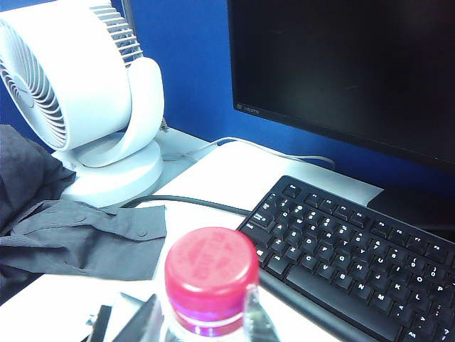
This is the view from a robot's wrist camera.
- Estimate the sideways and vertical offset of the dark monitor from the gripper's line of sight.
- 11.8 centimeters to the right and 0.4 centimeters up
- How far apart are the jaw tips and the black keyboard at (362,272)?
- 28.9 centimeters
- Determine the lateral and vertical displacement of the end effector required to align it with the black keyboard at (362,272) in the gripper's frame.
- 14.1 centimeters to the right and 18.4 centimeters down
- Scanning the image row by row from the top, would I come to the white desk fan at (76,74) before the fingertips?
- yes
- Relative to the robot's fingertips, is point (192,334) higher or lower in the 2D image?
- lower
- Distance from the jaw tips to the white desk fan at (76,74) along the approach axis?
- 34.0 centimeters
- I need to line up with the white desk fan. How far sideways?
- 19.1 centimeters to the left
